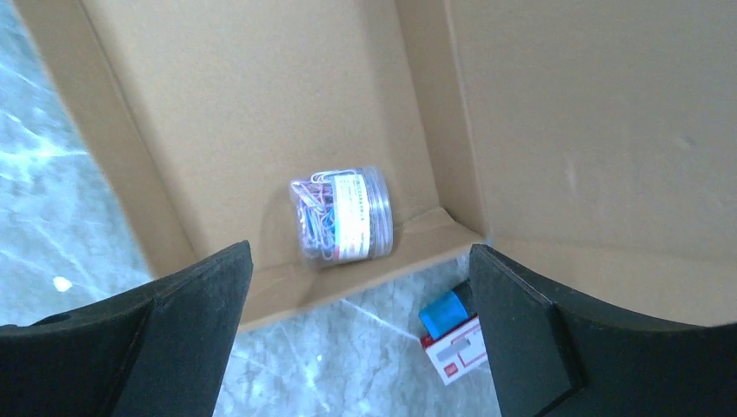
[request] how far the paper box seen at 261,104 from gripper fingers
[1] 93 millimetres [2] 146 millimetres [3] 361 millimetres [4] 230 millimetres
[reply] [2]
